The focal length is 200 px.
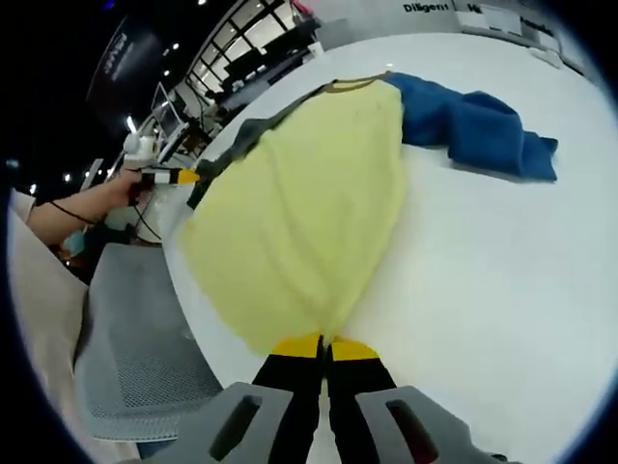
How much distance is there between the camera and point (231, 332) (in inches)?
6.37

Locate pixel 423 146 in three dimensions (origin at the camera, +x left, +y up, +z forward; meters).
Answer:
(-0.096, 0.089, 0.159)

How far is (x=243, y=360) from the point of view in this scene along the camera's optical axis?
0.142 metres

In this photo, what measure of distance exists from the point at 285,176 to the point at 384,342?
0.184 metres

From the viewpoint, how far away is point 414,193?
0.141m

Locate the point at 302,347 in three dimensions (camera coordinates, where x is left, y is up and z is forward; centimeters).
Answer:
(0.9, -5.2, 9.1)

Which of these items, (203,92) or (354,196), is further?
(203,92)

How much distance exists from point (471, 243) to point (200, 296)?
0.890 ft

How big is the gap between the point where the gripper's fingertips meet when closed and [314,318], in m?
0.016

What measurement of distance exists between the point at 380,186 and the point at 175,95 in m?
3.591

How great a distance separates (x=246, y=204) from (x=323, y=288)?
0.155 metres

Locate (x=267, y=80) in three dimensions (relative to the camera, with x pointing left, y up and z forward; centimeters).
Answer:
(56.7, 175.0, 165.4)

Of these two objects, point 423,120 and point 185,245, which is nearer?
point 423,120

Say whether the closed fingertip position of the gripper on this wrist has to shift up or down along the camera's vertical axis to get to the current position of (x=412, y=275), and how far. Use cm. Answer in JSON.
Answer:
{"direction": "up", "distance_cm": 3.5}

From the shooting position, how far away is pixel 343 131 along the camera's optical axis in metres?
0.208

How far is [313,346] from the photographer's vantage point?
0.093 m

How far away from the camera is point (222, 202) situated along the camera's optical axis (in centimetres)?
26.8

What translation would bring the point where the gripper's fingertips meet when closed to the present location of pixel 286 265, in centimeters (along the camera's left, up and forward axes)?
(3.8, 3.7, 3.1)

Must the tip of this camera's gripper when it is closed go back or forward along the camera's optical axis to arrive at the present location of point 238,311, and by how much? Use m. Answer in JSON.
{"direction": "forward", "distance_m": 0.041}

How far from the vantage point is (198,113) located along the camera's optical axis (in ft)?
14.120

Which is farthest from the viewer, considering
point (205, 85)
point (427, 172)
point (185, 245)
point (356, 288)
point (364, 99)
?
point (205, 85)

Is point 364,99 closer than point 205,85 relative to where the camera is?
Yes

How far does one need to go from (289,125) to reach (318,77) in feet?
0.991

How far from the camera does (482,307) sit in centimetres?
8.5

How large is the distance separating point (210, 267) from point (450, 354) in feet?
0.807

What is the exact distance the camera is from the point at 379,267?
12.9cm

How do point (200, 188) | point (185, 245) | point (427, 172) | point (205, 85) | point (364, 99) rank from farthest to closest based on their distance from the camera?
point (205, 85)
point (200, 188)
point (185, 245)
point (364, 99)
point (427, 172)
